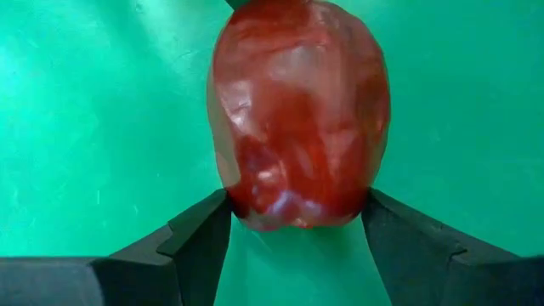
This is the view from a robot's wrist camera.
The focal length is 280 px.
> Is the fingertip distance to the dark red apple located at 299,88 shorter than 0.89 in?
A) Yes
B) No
B)
